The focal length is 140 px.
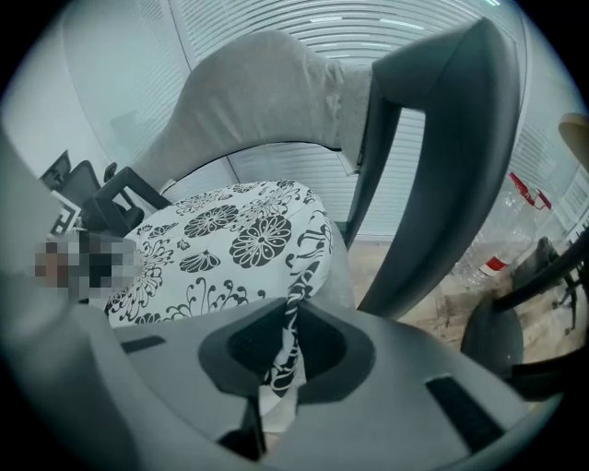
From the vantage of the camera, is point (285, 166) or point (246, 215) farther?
point (285, 166)

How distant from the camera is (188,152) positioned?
0.878 feet

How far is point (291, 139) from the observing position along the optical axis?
242 mm

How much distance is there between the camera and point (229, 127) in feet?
0.841

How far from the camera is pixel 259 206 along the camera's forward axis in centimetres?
20.9

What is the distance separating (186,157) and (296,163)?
325 mm

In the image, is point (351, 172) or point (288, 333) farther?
point (351, 172)

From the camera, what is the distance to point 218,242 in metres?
0.172

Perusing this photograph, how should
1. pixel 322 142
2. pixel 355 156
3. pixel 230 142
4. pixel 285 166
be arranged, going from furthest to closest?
pixel 285 166 → pixel 230 142 → pixel 322 142 → pixel 355 156

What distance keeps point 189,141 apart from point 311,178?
1.241 ft

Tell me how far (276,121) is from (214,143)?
0.553ft

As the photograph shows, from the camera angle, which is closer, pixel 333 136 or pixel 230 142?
pixel 333 136

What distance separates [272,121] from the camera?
0.756 ft

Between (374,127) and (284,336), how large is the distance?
0.620ft

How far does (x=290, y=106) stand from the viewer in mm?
193

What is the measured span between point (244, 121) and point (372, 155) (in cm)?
28.6

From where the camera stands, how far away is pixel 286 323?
9.7cm

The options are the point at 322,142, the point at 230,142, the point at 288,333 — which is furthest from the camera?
the point at 230,142

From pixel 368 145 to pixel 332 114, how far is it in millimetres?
80

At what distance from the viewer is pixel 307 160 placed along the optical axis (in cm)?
42.0

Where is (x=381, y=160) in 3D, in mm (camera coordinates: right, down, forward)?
(81, -70, 109)

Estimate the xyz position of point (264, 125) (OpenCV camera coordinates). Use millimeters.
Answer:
(-64, -231, 244)

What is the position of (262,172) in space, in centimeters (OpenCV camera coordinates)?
(-12.0, -23.3, 48.4)
